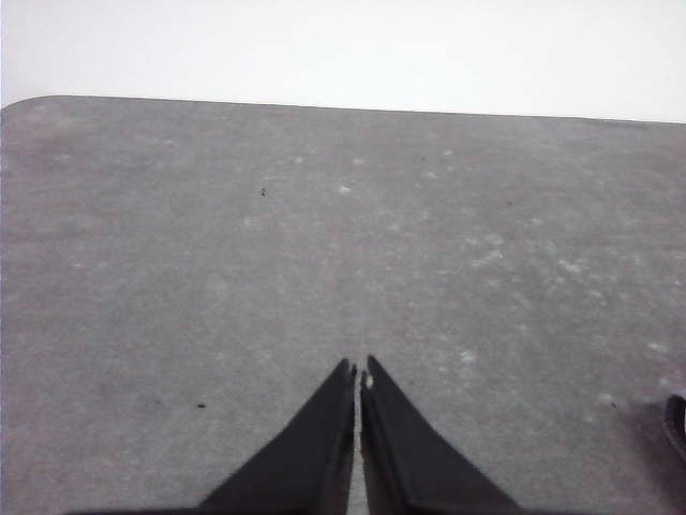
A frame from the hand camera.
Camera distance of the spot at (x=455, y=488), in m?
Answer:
0.072
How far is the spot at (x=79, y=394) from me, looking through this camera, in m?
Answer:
0.254
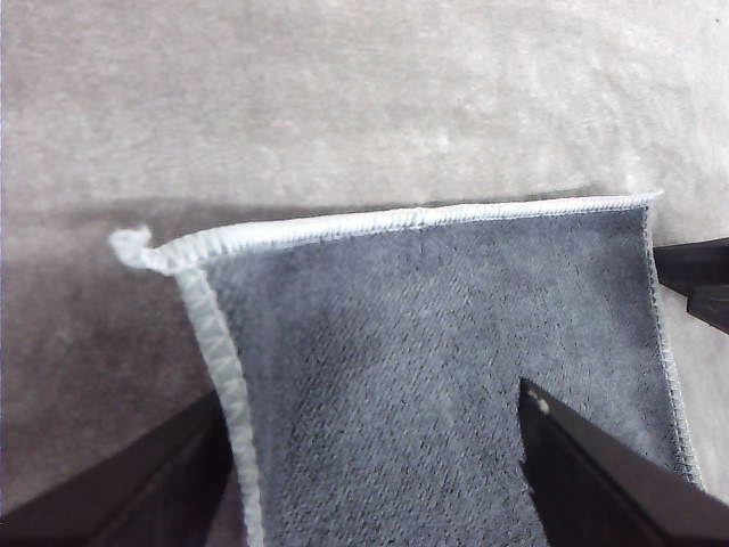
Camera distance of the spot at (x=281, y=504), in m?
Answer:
0.139
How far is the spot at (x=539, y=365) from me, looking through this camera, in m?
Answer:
0.206
